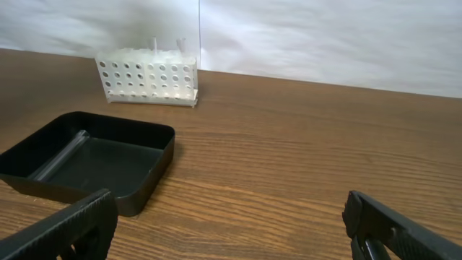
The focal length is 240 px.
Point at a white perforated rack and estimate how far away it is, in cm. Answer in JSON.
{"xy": [148, 76], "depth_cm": 44.2}
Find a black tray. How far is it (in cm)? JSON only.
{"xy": [92, 152], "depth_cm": 34.9}
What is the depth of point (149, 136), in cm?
35.0
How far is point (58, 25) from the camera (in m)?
0.63
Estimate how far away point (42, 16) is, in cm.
62.6
